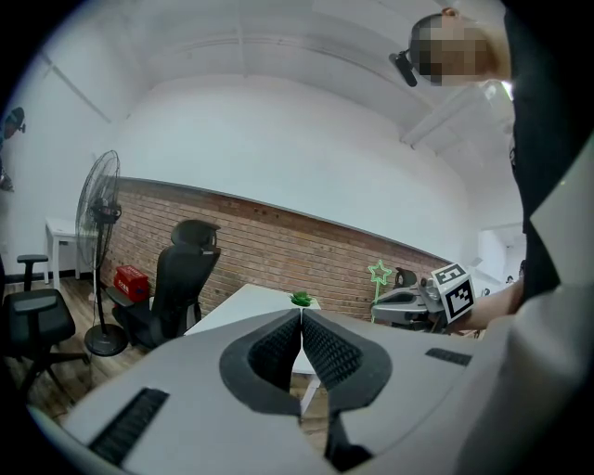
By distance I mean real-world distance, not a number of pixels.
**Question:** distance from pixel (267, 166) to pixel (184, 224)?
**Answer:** I'd say 79.1 cm.

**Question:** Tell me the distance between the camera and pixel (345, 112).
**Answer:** 126.3 cm from the camera.

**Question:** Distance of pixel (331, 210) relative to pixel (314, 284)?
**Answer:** The distance is about 66.5 cm.

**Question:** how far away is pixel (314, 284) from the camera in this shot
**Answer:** Looks like 120.7 cm.

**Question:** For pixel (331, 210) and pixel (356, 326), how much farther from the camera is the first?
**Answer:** 106.5 cm farther.

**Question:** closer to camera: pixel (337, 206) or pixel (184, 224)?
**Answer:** Should be pixel (184, 224).

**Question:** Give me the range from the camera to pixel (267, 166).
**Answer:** Around 108.2 cm.

